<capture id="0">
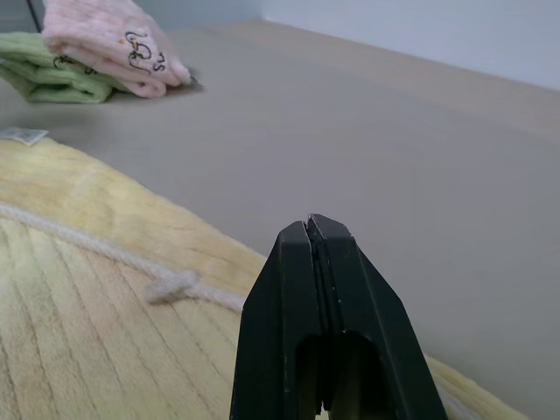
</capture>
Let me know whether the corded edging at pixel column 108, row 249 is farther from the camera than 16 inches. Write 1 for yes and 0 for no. 0
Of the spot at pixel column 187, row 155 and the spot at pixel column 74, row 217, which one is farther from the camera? The spot at pixel column 187, row 155, it's more distant.
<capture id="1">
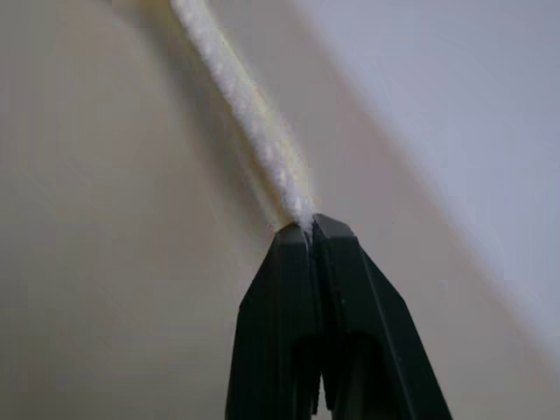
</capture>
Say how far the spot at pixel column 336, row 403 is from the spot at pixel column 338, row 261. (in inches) Just about 1.1 inches.
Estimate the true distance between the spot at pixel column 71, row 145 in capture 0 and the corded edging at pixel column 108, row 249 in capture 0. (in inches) It's about 7.0 inches.
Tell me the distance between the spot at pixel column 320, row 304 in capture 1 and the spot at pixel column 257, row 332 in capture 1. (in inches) 0.5 inches or so.
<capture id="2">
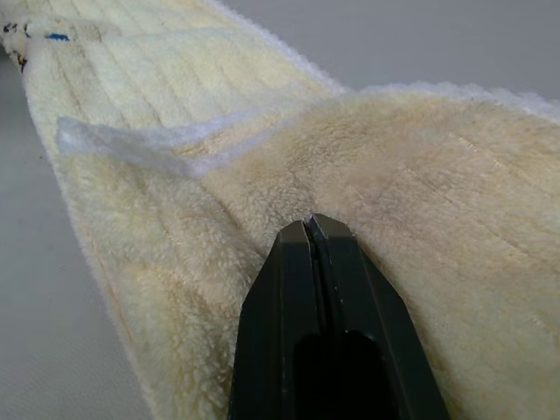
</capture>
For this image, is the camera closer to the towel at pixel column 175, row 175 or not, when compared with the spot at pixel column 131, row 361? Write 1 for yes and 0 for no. 0
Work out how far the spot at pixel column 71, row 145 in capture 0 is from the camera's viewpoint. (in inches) 13.3 inches.
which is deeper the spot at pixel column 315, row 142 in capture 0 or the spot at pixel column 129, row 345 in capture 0 Farther: the spot at pixel column 315, row 142 in capture 0
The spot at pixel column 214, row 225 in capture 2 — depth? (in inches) About 3.6 inches.
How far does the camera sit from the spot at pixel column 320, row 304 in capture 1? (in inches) Close to 2.6 inches.
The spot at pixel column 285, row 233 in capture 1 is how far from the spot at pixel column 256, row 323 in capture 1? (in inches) approx 1.0 inches
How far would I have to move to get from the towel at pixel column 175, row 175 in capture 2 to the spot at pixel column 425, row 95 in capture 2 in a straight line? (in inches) About 3.2 inches, straight-line.
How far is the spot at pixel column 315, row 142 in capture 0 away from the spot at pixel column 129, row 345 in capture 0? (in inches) That's roughly 9.7 inches.
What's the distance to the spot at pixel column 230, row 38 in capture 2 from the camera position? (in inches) It's roughly 6.5 inches from the lens.
